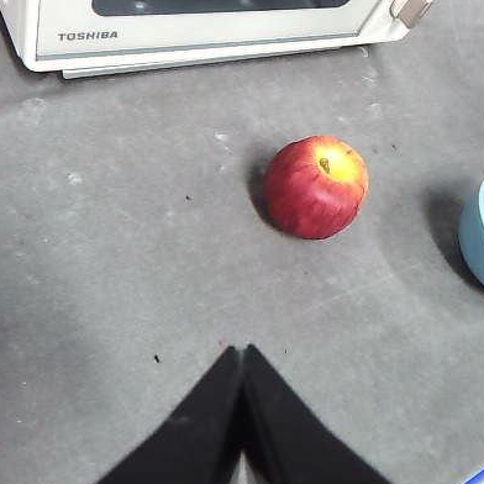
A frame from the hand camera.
The apple @ (316, 175) lies ahead of the gripper tips, along the gripper axis, by 26.9 cm.
Moving straight along its axis, the tool tip reaches the level of the cream TOSHIBA oven @ (98, 1) after 28.1 cm.
For the jaws to point directly at the cream TOSHIBA oven @ (98, 1), the camera frame direction is up.
Seen from the wrist camera, the apple @ (316, 175) is offset from the fingertips by 5.0 cm to the right.
The left/right displacement of the cream TOSHIBA oven @ (98, 1) relative to the tool tip is 9.3 cm to the left.
